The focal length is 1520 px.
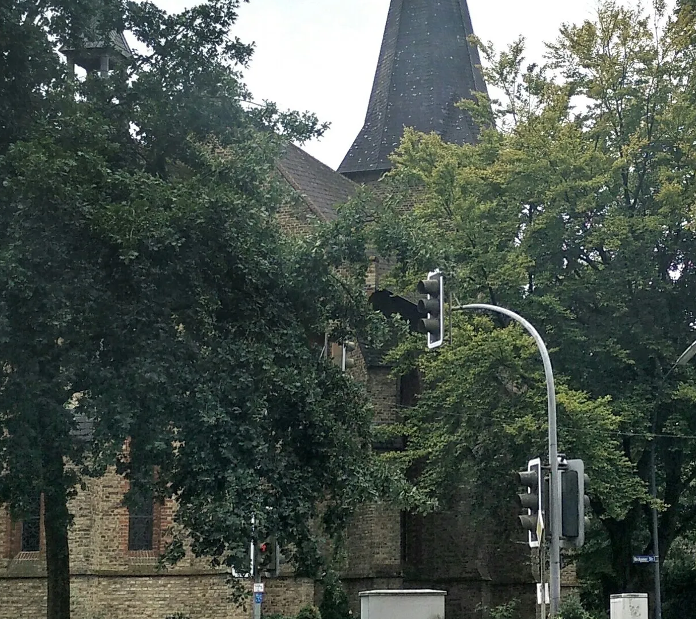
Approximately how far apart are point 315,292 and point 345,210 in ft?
3.27

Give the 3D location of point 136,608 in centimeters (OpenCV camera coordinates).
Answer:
(-461, 652, 3356)

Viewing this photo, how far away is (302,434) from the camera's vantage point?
17242mm

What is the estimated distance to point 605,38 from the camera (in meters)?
33.4

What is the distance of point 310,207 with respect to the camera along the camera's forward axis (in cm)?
3084

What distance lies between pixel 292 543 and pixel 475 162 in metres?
18.7

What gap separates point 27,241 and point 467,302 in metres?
19.2

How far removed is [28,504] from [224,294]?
3110mm

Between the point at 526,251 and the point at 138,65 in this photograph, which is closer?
the point at 138,65

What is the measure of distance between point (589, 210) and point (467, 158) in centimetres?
303

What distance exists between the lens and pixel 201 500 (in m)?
16.0

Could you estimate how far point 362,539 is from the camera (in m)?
38.9

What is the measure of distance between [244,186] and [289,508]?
12.8 ft

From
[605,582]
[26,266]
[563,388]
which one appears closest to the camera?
[26,266]

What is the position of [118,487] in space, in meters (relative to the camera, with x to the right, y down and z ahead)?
(-5.05, 3.92, 33.81)

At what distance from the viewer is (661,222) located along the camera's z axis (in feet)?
106

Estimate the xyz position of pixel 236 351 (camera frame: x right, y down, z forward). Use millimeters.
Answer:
(-1212, 454, 16514)

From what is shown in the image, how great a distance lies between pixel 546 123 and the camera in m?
33.0

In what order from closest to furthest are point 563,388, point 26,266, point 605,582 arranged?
point 26,266 → point 563,388 → point 605,582

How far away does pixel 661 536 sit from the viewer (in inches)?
1402

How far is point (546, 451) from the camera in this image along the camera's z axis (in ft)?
102

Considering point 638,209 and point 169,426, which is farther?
point 638,209
